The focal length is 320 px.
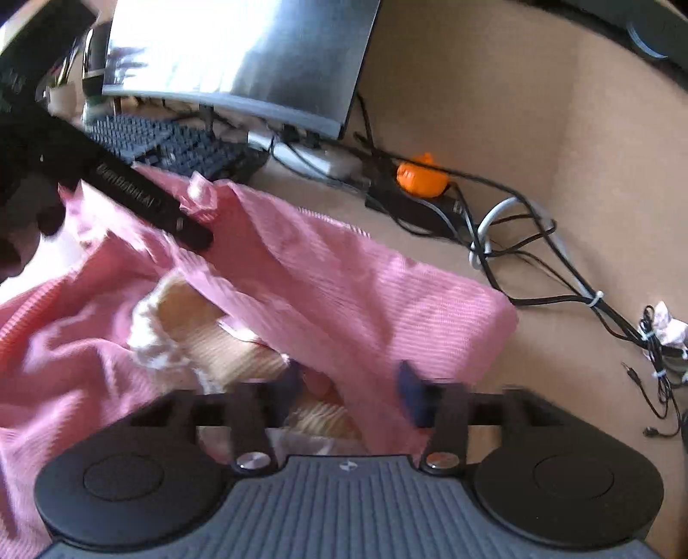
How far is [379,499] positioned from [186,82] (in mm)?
545

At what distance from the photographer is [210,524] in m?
0.038

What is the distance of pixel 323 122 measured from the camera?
28.3 cm

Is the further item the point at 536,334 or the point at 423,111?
the point at 423,111

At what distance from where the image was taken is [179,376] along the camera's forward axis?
0.148 meters

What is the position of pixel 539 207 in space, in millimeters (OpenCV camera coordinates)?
(204, -89, 289)

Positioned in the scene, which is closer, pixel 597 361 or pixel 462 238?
pixel 597 361

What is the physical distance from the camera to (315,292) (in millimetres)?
197

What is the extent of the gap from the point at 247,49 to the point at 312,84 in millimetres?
127

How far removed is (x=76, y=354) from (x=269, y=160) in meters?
0.373

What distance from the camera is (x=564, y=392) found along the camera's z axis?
21.4 cm

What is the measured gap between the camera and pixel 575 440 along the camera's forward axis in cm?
5.3

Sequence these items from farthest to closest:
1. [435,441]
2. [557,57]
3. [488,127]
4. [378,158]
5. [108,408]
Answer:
[378,158]
[488,127]
[557,57]
[108,408]
[435,441]

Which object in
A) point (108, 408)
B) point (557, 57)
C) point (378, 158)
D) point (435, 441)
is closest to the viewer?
point (435, 441)

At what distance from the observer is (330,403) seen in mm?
155

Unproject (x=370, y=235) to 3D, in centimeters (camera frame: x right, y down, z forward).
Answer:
(2.3, -5.7, 32.5)

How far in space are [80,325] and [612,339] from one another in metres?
0.507

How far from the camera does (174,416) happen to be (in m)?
0.067

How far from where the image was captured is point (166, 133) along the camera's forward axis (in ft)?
1.176

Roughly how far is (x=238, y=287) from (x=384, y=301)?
0.293 feet

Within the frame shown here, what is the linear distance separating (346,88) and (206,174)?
167mm

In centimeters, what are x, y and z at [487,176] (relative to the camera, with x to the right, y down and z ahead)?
(16.6, -13.8, 33.9)
